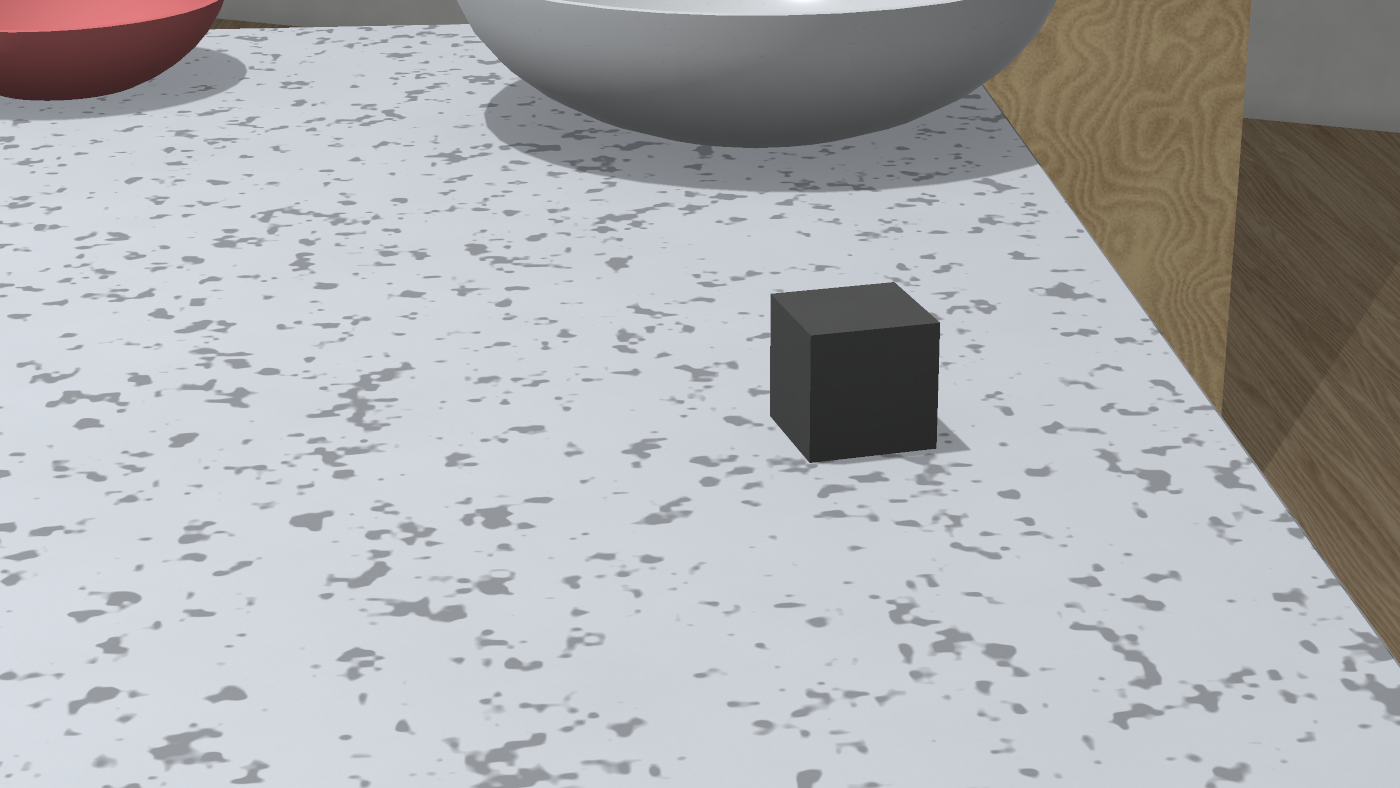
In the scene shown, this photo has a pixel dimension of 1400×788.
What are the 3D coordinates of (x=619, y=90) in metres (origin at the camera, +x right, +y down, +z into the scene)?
(-0.023, -0.086, 0.704)

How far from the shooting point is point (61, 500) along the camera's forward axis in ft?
1.629

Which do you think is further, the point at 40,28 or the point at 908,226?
the point at 40,28

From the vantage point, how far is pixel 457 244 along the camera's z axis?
25.79 inches

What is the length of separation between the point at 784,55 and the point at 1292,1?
360.1 centimetres

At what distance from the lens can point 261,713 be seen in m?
0.412

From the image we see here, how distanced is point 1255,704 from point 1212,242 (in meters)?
2.072

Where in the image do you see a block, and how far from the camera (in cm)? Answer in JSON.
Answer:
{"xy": [854, 371], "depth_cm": 50.8}

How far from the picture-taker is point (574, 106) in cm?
73.5

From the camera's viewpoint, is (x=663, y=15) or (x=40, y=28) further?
(x=40, y=28)

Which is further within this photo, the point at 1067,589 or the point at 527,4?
the point at 527,4

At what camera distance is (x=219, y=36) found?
0.890 meters

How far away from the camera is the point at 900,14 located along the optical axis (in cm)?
68.3

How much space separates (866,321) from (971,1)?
212mm

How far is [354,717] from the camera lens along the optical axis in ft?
1.347

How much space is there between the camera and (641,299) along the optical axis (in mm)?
612

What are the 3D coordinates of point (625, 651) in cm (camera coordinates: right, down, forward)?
(-1.3, 4.5, 43.3)
